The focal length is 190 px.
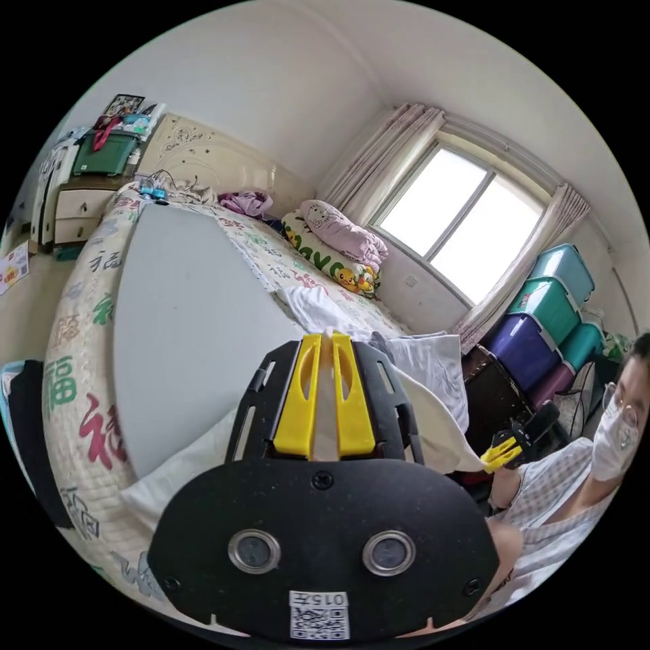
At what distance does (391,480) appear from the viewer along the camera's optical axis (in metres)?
0.044

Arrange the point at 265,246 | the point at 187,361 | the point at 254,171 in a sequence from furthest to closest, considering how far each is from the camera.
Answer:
the point at 254,171
the point at 265,246
the point at 187,361

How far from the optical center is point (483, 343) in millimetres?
1159

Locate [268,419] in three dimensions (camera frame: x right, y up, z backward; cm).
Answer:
(-2.4, -3.5, -6.9)

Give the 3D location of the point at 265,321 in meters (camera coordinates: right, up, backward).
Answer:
(-0.167, 0.023, -0.490)

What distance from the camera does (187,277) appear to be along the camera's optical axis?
0.426 metres

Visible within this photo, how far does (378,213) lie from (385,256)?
0.731 meters

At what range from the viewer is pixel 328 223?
1368mm

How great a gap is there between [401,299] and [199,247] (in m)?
1.639

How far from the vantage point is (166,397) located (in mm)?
206

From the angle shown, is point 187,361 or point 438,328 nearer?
point 187,361

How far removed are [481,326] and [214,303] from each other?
65.46 inches

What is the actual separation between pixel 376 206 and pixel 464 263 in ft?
3.580

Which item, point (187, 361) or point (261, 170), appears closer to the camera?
point (187, 361)

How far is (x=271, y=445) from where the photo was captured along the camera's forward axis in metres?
0.062

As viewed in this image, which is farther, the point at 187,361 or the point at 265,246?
the point at 265,246

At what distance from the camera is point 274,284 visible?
2.372 ft

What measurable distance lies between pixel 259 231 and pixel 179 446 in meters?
1.432

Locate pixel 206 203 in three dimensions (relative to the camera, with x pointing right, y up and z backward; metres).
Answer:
(-0.914, 0.953, -1.061)

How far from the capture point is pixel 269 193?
1689 millimetres

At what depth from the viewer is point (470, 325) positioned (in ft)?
4.112

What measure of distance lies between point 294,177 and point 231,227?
135.8 centimetres

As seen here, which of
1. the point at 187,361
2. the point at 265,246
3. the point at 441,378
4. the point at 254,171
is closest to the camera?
the point at 187,361
